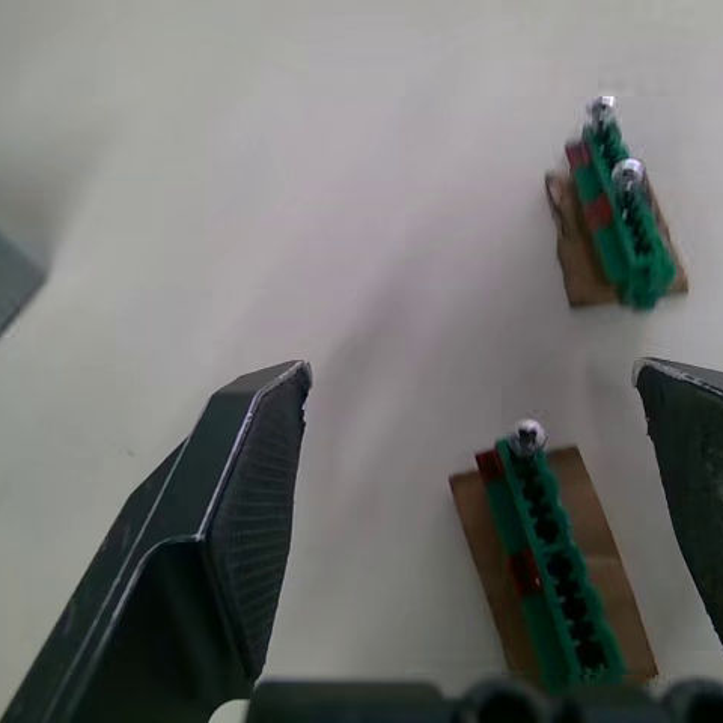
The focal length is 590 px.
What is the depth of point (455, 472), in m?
0.12
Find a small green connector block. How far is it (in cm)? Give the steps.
Location: (577, 651)
Edges: (513, 574), (581, 554)
Size in the image = √((581 − 513)² + (574 − 554)²) = 71 px
True size ≈ 1.2 cm
Distance = focal length × true size / size in the image = 590 × 1.2 / 71 = 10.0 cm
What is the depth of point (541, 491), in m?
0.10
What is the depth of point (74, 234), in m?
0.17
